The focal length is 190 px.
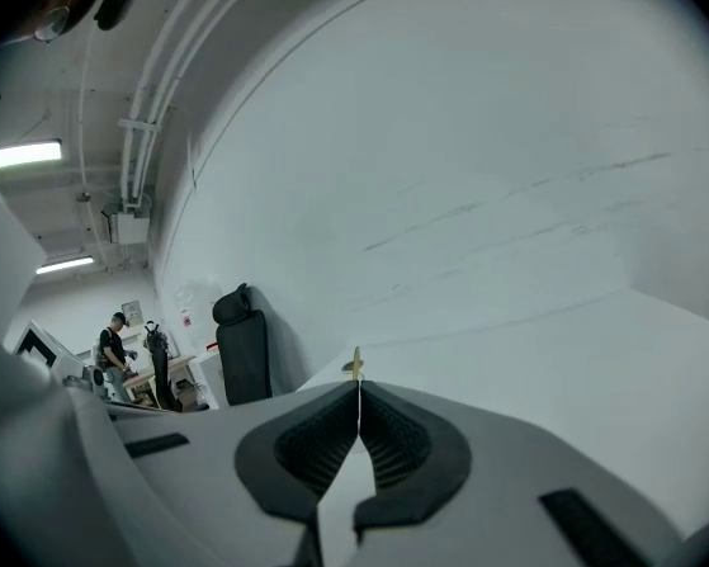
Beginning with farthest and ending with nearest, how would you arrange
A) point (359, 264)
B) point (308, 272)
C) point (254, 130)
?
1. point (254, 130)
2. point (308, 272)
3. point (359, 264)

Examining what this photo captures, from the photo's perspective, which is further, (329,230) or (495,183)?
(329,230)

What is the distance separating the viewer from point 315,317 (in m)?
0.73

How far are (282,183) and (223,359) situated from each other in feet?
3.26

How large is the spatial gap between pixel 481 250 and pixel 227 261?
49.44 inches

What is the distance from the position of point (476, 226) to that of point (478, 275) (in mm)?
123

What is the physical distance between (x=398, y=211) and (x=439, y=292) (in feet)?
0.81

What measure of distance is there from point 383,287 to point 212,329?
120.7 cm

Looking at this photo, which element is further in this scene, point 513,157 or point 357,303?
point 357,303

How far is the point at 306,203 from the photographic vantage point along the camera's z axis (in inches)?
26.08

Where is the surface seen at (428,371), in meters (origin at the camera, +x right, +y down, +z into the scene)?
(0.154, 0.185, 0.364)

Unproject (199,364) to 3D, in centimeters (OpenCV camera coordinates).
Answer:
(-93.9, 47.9, 93.0)

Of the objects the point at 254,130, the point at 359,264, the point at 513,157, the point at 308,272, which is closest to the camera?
the point at 513,157

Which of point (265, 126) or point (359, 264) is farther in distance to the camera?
point (265, 126)

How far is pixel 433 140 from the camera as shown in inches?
16.45

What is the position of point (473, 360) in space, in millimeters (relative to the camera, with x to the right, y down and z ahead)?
(239, 155, 328)

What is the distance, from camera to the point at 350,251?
23.65 inches

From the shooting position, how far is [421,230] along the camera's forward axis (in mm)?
479

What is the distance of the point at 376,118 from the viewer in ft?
1.57

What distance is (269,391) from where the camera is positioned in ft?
2.44

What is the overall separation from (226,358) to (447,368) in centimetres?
112.3

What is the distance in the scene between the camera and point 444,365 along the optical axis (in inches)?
14.01

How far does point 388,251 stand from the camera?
53.7 centimetres
